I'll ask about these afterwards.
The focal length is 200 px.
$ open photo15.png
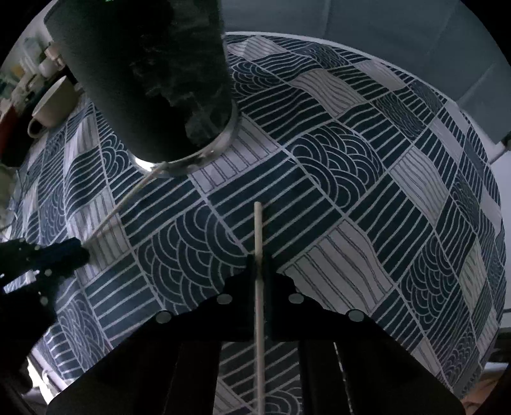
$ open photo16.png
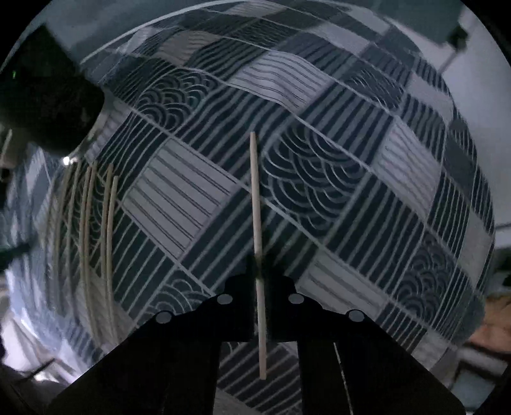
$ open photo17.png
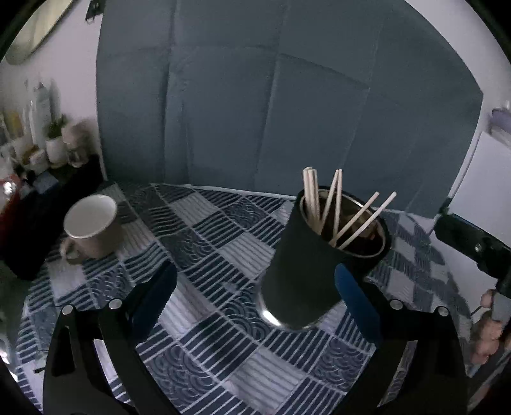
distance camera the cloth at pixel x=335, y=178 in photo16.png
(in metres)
0.135 m

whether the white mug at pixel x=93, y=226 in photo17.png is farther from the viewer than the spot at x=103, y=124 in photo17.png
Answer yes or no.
no

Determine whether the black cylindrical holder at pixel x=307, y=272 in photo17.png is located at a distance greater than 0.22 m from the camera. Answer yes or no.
no

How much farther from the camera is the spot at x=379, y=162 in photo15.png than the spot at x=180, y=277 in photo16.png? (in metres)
0.025 m

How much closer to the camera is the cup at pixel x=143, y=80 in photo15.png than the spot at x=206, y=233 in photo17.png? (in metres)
0.268 m

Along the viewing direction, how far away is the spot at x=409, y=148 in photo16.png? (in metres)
0.135 m

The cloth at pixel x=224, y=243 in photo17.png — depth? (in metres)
0.333 m

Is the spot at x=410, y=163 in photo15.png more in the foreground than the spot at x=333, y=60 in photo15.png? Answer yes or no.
yes

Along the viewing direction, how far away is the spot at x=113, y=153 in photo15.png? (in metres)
0.166 m

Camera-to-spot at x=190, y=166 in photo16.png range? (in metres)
0.142 m

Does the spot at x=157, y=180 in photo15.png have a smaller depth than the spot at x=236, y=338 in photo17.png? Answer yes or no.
yes

